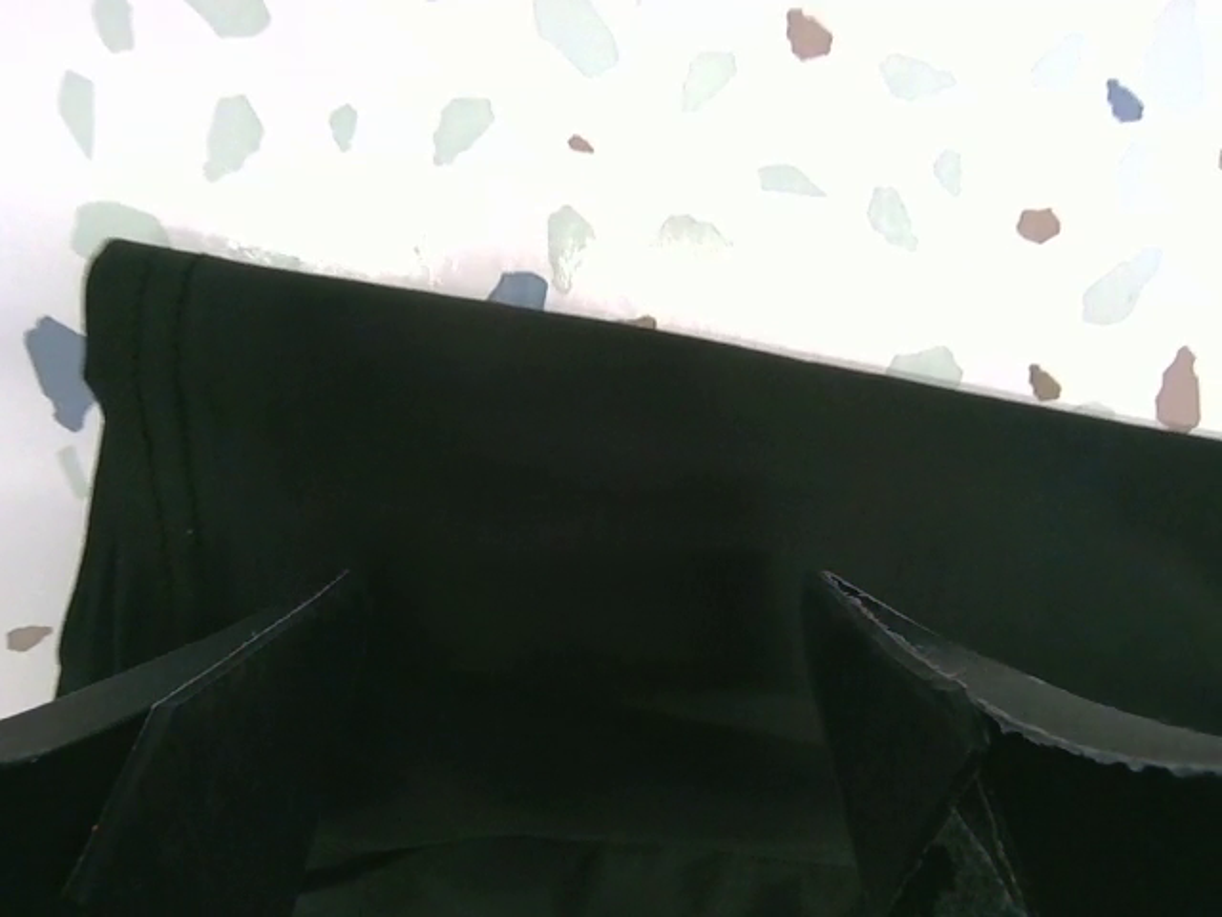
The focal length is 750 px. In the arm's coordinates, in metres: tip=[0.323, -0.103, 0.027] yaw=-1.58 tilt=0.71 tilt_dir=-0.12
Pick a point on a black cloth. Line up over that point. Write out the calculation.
Black cloth: pixel (587, 511)
Where the gripper would land: (578, 569)
Error right in the picture ≈ 0.002 m
Error up in the picture ≈ 0.013 m
Picture right, in the arm's axes = (cos(yaw), sin(yaw)) = (cos(-1.58), sin(-1.58)) = (-0.009, -1.000)
Picture up, in the arm's axes = (-sin(yaw), cos(yaw)) = (1.000, -0.009)
Move = error right × picture right + error up × picture up = 0.002 × (-0.009, -1.000) + 0.013 × (1.000, -0.009) = (0.013, -0.002) m
Goal = tip + move = (0.323, -0.103) + (0.013, -0.002) = (0.336, -0.105) m
Length of the move = √(0.013² + (-0.002)²) = 0.013 m
Already lined up (within 0.02 m)? 0.013 < 0.02, so yes
